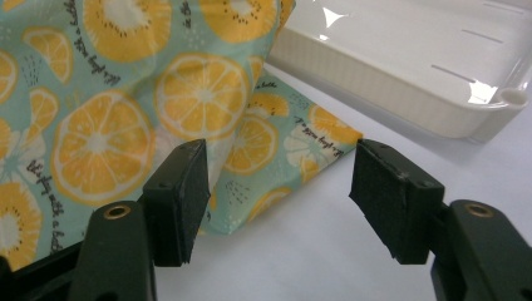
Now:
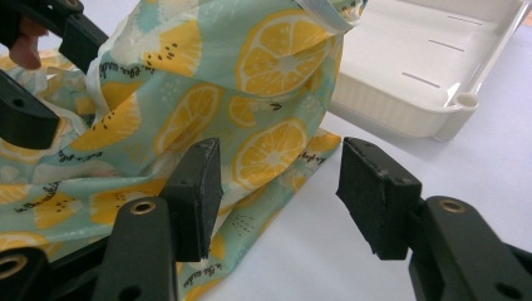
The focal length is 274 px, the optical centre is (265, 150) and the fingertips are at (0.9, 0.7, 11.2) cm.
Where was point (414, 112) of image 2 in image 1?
[449, 109]
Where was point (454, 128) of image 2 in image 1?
[494, 129]
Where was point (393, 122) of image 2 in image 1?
[422, 119]
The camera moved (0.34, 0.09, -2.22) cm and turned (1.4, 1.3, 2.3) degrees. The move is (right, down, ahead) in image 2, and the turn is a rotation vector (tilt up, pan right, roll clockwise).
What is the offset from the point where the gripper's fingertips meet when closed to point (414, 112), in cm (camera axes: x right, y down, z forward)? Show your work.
In image 1: (449, 109)
Lens distortion: small
Corrected for the turn = (449, 109) rotated by (-1.4, -1.3, -2.3) degrees = (438, 109)
Parallax in x = 438 − 414 = 24 px
Pixels from centre = 438 − 265 = 173 px
Depth = (focal length × move right − pixels from centre × move ahead) / parallax = (274 × 0.34 − 173 × (-2.22)) / 24 = (93.16 − (-384.06)) / 24 = 477.22 / 24 = 19.9 cm
Right of the camera = (x − centre x) × depth / focal length = (414 − 265) × 19.9 / 274 = 10.8 cm
Down from the camera = (y − centre y) × depth / focal length = (112 − 150) × 19.9 / 274 = -2.8 cm
Offset = (right, down, depth) − fingertips = (10.8, -2.8, 19.9) − (0.9, 0.7, 11.2) = (9.9, -3.5, 8.7) cm
Between the fingers? no
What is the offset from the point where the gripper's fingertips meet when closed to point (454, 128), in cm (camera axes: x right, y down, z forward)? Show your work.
In image 1: (494, 129)
Lens distortion: small
Corrected for the turn = (494, 129) rotated by (-1.4, -1.3, -2.3) degrees = (482, 127)
Parallax in x = 482 − 454 = 28 px
Pixels from centre = 482 − 265 = 217 px
Depth = (focal length × move right − pixels from centre × move ahead) / parallax = (274 × 0.34 − 217 × (-2.22)) / 28 = (93.16 − (-481.74)) / 28 = 574.9 / 28 = 20.5 cm
Right of the camera ≈ 14.3 cm
Down from the camera ≈ -1.6 cm
Offset = (right, down, depth) − fingertips = (14.3, -1.6, 20.5) − (0.9, 0.7, 11.2) = (13.4, -2.3, 9.3) cm
Between the fingers? no
